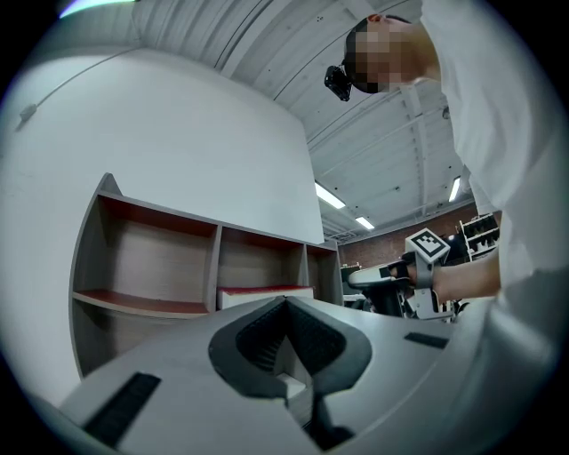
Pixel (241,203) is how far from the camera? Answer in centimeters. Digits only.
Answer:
53.3
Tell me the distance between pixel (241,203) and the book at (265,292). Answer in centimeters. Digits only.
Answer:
37.1
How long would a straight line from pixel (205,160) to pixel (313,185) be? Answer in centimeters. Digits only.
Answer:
75.9
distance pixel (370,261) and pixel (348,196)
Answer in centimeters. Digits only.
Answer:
269.0
